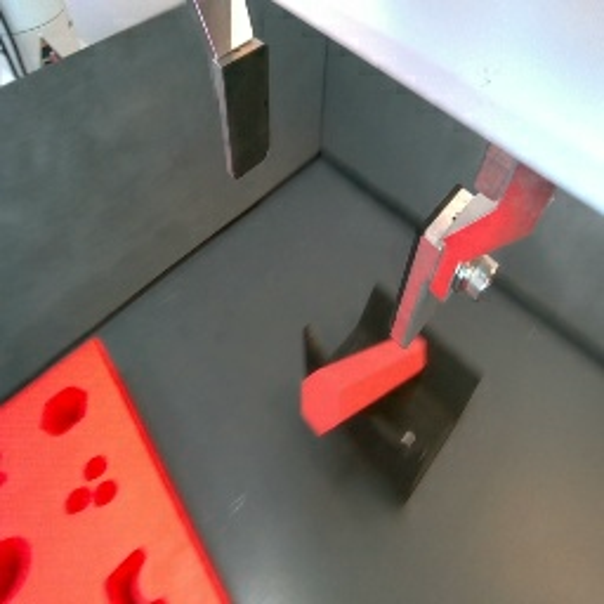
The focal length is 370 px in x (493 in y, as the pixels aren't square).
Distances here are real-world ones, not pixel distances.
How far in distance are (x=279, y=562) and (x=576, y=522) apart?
0.24 metres

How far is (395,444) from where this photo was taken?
0.27 meters

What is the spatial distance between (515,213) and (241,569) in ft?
0.94

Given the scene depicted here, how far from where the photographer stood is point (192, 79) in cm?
46.8

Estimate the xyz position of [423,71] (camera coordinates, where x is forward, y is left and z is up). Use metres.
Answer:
(0.076, -0.027, 0.036)

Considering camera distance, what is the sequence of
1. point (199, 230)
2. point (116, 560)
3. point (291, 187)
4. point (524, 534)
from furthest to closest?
1. point (291, 187)
2. point (199, 230)
3. point (524, 534)
4. point (116, 560)

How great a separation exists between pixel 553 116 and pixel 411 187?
436 mm

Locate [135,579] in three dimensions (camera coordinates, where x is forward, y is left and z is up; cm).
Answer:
(26.9, 11.7, -15.2)

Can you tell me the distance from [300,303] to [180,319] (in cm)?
13.9

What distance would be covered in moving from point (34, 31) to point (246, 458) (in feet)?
1.72

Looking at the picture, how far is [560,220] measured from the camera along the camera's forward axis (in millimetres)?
383

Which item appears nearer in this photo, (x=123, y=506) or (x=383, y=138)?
(x=123, y=506)

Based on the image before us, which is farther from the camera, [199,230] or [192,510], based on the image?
[199,230]

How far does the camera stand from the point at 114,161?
0.43 m

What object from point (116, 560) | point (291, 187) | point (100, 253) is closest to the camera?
point (116, 560)

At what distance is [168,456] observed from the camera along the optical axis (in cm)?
34.4

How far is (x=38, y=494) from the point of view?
28.3cm

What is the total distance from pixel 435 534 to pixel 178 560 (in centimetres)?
20.0

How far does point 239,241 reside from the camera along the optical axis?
48.2 centimetres

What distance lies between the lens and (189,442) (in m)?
0.35

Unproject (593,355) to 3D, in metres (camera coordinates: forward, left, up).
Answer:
(0.368, -0.300, -0.038)

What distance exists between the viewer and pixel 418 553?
11.50 inches
